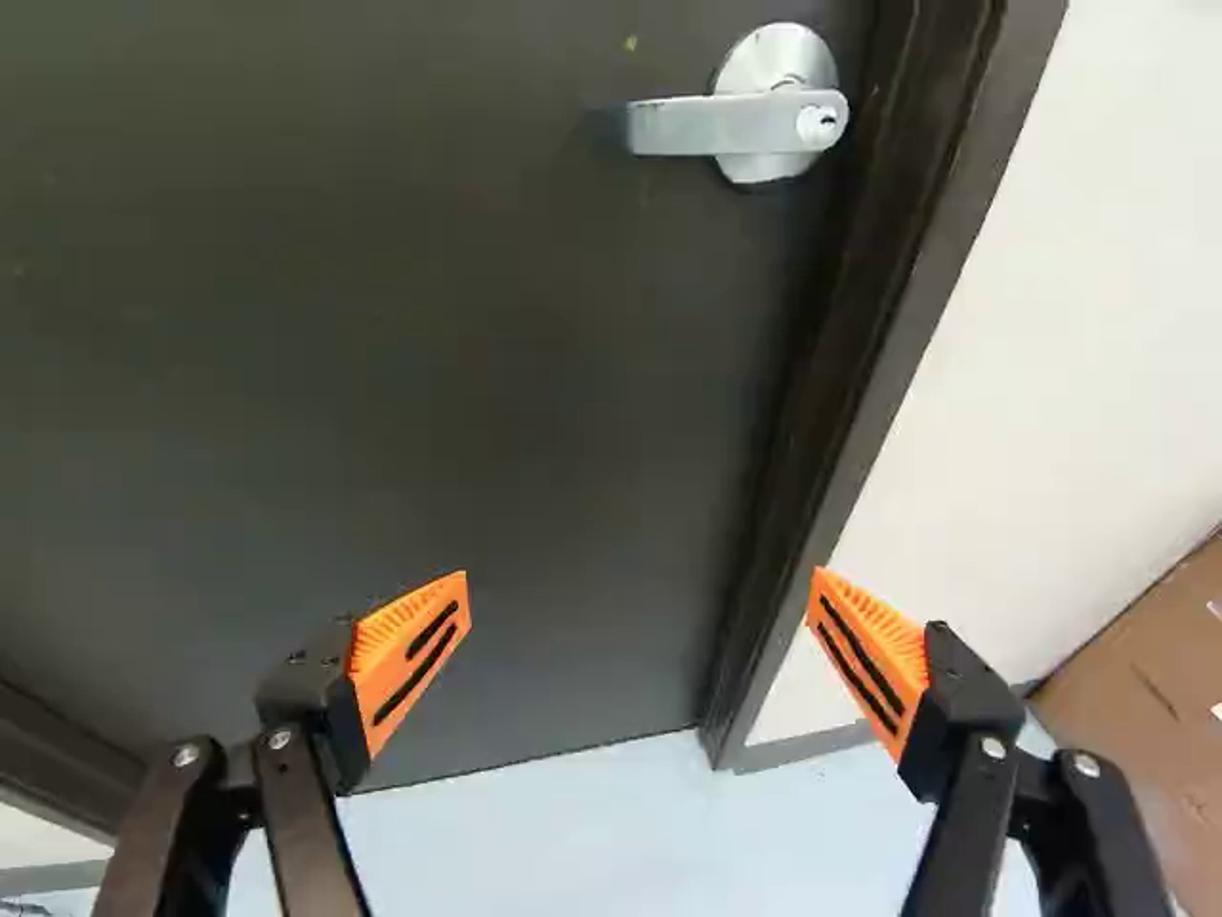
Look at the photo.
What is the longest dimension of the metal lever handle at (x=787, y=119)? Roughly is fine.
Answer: 12 centimetres
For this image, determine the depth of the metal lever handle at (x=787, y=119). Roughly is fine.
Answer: 24 centimetres
